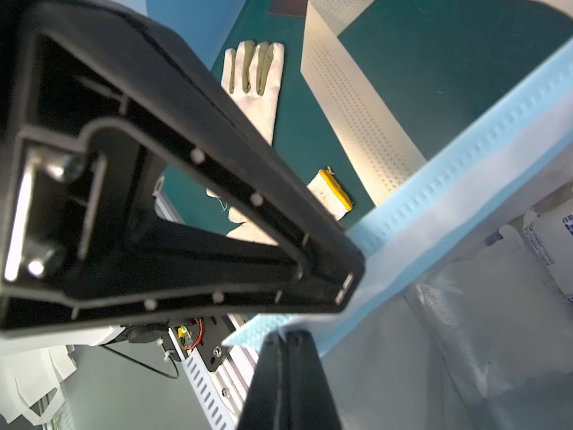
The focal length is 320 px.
### Which is nearer to the camera, would you say: pixel (271, 100) or pixel (465, 81)?
Options: pixel (271, 100) | pixel (465, 81)
pixel (465, 81)

### camera to pixel (267, 339) longer than camera to pixel (194, 141)?
Options: No | Yes
Yes

### Estimate how far pixel (465, 81) lies from pixel (444, 227) in the physical scene.
Options: 12 cm | 20 cm | 31 cm
31 cm

### does pixel (444, 227) sit closer to the lens than pixel (459, 20) does
Options: No | Yes
Yes

### What's the depth of pixel (302, 240) in this frame?
Options: 4 cm | 8 cm
8 cm

